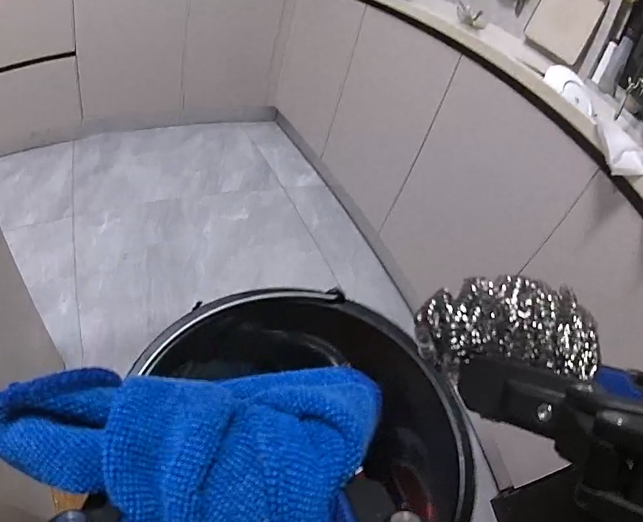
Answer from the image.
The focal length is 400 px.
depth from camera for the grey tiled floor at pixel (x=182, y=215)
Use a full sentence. The z-distance from the camera to the grey tiled floor at pixel (x=182, y=215) is 127.5 cm.
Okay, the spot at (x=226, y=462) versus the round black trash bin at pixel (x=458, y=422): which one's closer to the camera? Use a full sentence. Comparing the spot at (x=226, y=462) with the round black trash bin at pixel (x=458, y=422), the nearer to the camera is the spot at (x=226, y=462).
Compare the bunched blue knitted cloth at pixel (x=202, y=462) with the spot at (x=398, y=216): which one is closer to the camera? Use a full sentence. Checking the bunched blue knitted cloth at pixel (x=202, y=462) against the spot at (x=398, y=216), the one with less depth is the bunched blue knitted cloth at pixel (x=202, y=462).
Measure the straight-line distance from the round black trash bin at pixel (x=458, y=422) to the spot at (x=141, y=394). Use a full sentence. A string stretched from the round black trash bin at pixel (x=458, y=422) to the spot at (x=141, y=394) would measure 23.4 cm.
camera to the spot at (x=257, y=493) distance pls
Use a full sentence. In this image, the depth of the spot at (x=257, y=493) is roughly 7.0 cm.
